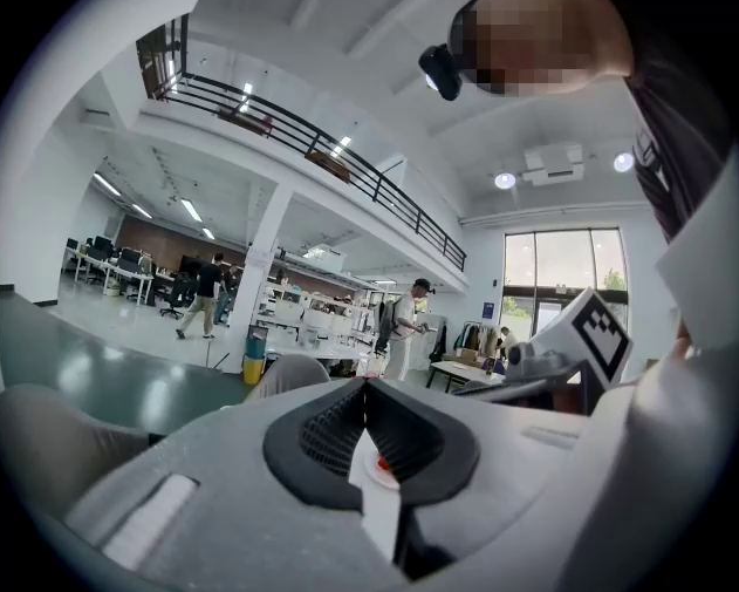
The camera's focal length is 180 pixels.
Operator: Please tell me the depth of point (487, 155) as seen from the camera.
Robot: 309.7 centimetres
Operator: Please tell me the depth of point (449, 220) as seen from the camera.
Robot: 459.6 centimetres
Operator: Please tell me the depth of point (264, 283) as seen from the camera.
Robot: 188.7 centimetres
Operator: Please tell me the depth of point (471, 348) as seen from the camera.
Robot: 407.9 centimetres
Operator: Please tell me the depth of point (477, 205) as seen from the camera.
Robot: 477.0 centimetres
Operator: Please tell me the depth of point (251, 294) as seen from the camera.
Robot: 176.5 centimetres
